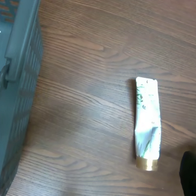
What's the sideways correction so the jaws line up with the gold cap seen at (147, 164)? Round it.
Right: 14 cm
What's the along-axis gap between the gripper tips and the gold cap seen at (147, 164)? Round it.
22 cm
